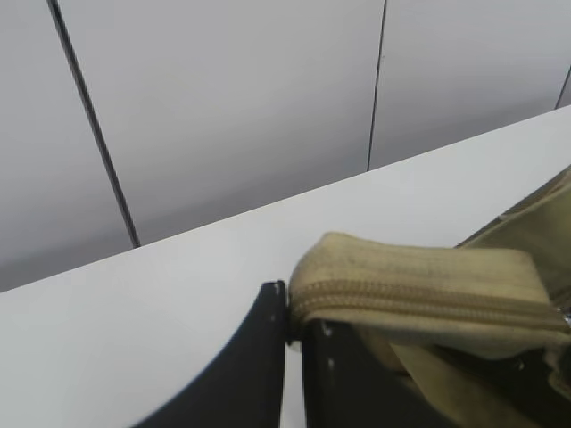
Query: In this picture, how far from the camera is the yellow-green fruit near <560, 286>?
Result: not in frame
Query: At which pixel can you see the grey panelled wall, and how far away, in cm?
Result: <222, 108>, 51.4 centimeters
